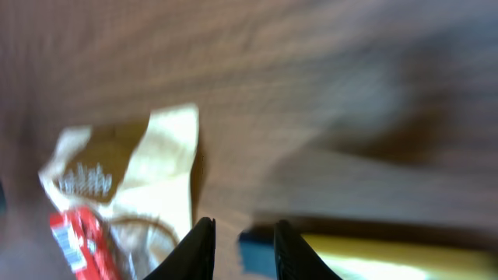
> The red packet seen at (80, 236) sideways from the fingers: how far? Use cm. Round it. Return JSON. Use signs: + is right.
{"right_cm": -12}
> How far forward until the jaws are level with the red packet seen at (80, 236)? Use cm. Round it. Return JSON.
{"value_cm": 6}
